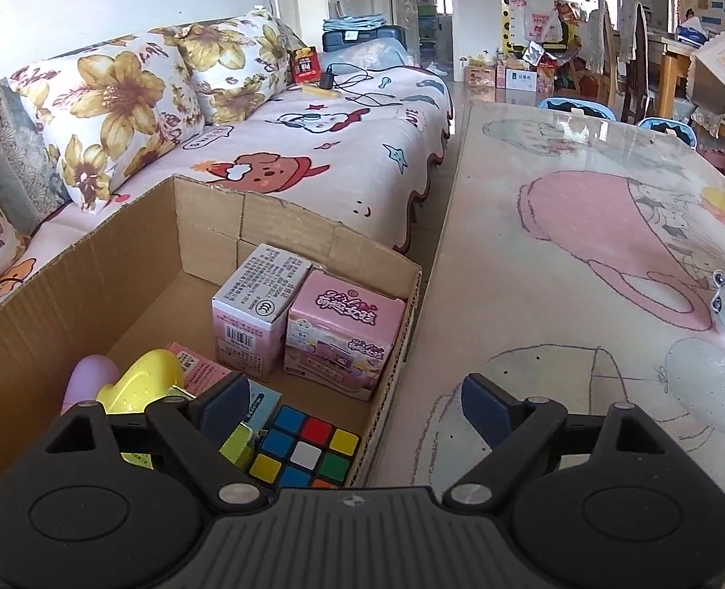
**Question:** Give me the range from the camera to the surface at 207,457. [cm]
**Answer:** 7.0 cm

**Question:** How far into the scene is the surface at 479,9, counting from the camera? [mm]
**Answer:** 2806 mm

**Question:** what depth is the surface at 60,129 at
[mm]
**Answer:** 501 mm

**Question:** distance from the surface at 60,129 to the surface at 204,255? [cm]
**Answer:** 52.3 cm

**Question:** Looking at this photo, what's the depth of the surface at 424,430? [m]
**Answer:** 0.203 m

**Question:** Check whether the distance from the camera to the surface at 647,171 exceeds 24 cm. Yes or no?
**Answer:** yes

